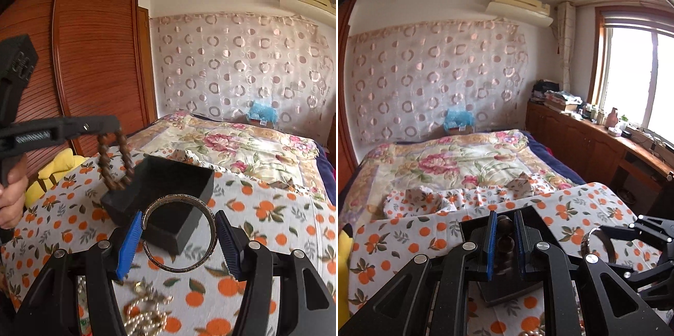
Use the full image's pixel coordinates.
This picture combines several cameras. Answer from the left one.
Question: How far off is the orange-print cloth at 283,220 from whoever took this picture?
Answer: 19.6 cm.

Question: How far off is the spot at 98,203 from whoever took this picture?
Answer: 28.5 cm.

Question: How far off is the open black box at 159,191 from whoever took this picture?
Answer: 28.9 cm.

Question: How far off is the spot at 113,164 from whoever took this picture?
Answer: 39.3 cm.

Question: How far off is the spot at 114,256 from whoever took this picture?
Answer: 6.9 cm.

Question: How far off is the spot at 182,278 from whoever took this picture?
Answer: 16.0 cm.

